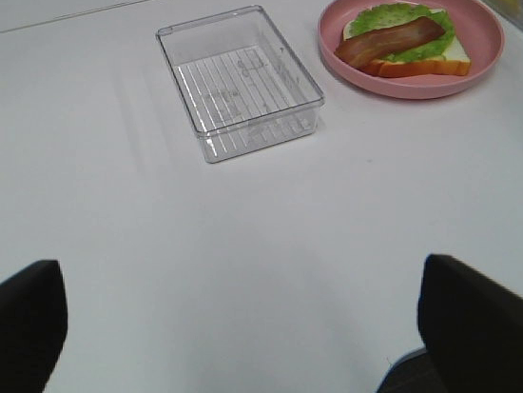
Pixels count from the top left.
Q: How long do you think the bacon at (358, 49) is?
(A) 86mm
(B) 169mm
(C) 121mm
(D) 61mm
A: C
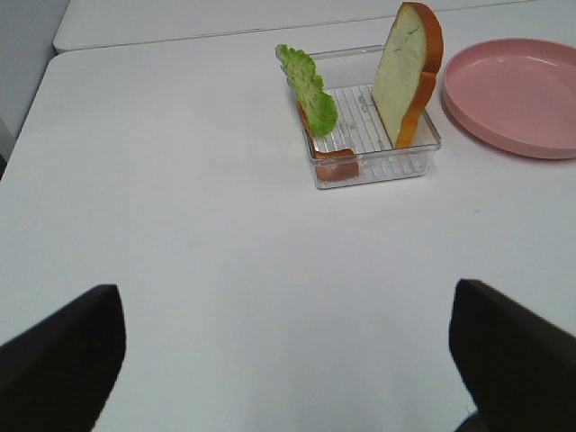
Q: How long do you think the lettuce at (299, 67) is?
(A) 160mm
(B) 106mm
(C) 242mm
(D) 366mm
A: B
